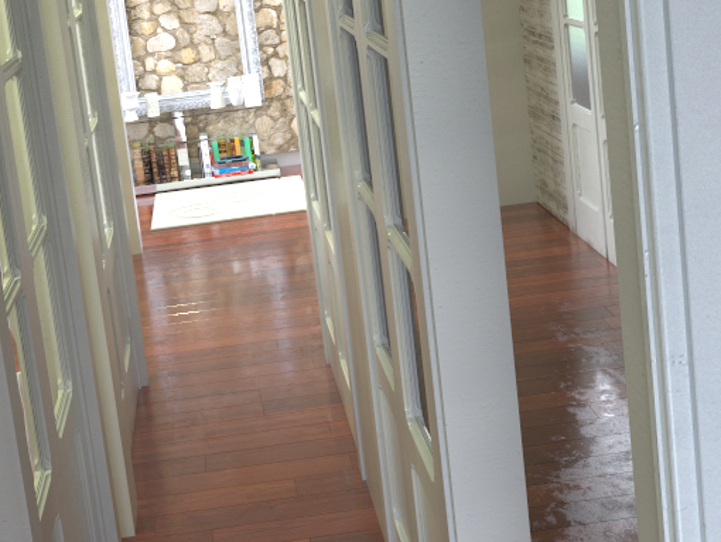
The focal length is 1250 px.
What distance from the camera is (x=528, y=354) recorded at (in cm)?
533

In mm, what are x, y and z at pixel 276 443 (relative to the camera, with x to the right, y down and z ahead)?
(-314, 630, 4710)

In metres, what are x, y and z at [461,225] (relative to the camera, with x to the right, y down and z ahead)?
(0.18, -0.08, 2.27)

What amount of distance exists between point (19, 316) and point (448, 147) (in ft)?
3.65

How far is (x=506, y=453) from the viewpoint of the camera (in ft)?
7.86

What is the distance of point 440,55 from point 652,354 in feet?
3.85

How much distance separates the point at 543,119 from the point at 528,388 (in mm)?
2654

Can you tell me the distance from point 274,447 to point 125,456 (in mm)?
731

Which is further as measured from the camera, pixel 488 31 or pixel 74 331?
pixel 488 31

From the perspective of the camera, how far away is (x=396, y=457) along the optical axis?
3409 millimetres

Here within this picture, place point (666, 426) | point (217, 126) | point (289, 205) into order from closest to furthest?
point (666, 426) < point (289, 205) < point (217, 126)

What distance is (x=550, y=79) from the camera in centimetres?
698

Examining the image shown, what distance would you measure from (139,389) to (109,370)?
141 cm

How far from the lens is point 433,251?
7.45ft

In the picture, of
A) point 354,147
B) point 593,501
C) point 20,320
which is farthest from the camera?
point 593,501

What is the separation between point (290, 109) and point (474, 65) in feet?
24.0

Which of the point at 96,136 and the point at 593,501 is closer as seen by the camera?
the point at 593,501

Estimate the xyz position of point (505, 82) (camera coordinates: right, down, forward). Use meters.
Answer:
(0.87, -1.12, 7.52)

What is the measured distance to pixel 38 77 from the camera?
10.7ft

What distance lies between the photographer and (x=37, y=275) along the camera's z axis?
3.40 metres

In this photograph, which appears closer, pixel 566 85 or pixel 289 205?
pixel 566 85

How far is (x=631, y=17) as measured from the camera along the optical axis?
3.32 feet

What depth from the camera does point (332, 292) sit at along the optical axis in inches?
187
